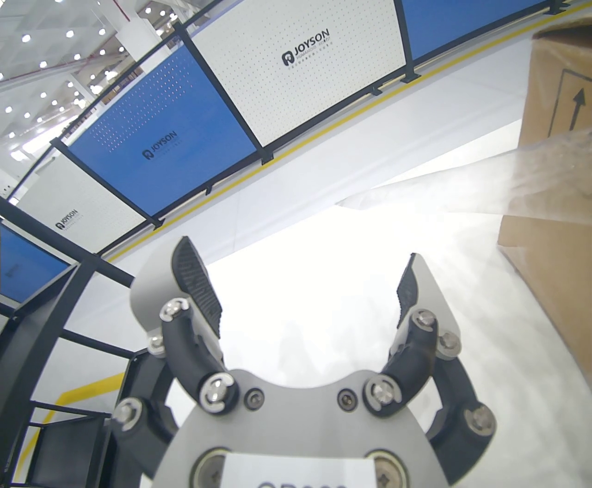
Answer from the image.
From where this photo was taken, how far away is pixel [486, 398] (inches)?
Around 5.5 in.
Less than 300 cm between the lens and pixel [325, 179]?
Yes
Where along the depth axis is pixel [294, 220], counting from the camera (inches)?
54.9 in from the camera.
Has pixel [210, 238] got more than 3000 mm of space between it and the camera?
No
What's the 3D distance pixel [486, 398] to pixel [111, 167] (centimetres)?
Around 274.5 cm.
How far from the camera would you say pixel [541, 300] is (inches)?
5.9 in, roughly.
